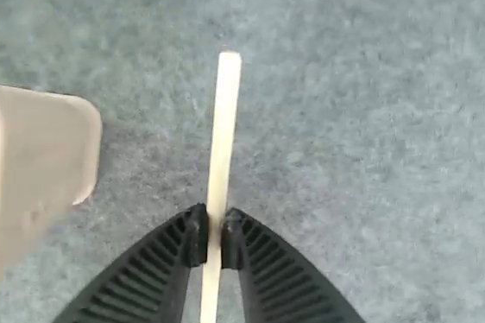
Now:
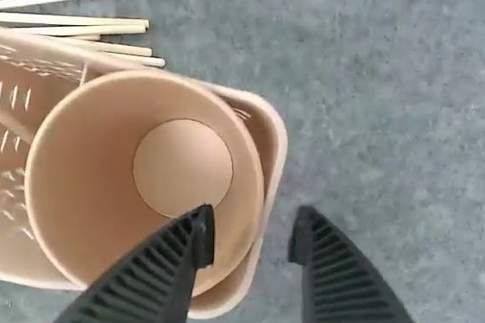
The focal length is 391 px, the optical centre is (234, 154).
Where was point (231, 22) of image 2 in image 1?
out of view
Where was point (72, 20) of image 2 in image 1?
out of view
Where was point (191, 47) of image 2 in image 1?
[23, 22]
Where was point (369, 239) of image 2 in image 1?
[249, 207]
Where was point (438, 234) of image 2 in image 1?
[318, 193]
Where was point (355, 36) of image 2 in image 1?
out of view
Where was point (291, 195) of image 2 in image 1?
[161, 173]
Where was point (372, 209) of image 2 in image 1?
[248, 176]
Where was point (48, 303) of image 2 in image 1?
out of view
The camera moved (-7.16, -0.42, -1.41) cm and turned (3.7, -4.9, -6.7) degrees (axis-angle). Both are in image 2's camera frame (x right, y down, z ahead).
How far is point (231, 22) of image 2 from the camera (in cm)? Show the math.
Match in image 1: out of view, so can't triangulate
Depth ≈ 28.1 cm
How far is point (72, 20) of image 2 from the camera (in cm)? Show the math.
Match in image 1: out of view, so can't triangulate
Depth ≈ 27.0 cm
